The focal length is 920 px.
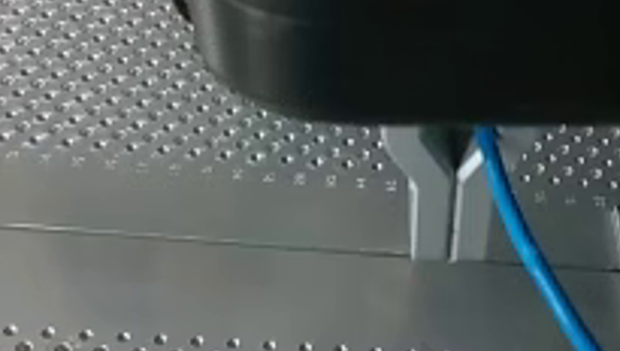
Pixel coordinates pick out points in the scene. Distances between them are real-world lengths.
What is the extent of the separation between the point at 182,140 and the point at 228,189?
5.1 centimetres

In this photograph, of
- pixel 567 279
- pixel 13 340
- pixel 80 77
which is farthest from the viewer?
pixel 80 77

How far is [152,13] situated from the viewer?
2.269ft

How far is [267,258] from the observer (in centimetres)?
55.3

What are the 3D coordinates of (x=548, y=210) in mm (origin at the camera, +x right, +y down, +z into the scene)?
(156, 23, 588)

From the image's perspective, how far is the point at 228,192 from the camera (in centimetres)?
58.4

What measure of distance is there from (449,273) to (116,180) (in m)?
0.21

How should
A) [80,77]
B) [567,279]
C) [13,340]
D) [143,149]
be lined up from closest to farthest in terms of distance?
[13,340]
[567,279]
[143,149]
[80,77]

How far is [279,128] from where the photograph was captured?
62.3 centimetres

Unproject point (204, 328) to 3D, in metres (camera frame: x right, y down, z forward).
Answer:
(-0.059, 0.086, 0.520)

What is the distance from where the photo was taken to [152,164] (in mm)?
596

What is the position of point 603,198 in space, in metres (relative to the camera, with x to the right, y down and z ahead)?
(0.195, 0.015, 0.597)

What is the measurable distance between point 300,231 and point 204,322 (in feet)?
0.28

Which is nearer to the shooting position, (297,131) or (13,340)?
(13,340)

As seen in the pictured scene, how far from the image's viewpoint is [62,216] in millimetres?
566

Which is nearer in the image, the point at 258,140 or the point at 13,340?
the point at 13,340

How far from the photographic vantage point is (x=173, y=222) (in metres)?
0.57

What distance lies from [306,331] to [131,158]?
0.552ft

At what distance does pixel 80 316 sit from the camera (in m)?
0.52

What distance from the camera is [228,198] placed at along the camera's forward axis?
0.58m

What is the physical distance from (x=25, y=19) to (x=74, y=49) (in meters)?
0.05

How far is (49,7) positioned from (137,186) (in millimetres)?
185

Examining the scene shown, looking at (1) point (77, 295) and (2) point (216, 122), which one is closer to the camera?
(1) point (77, 295)
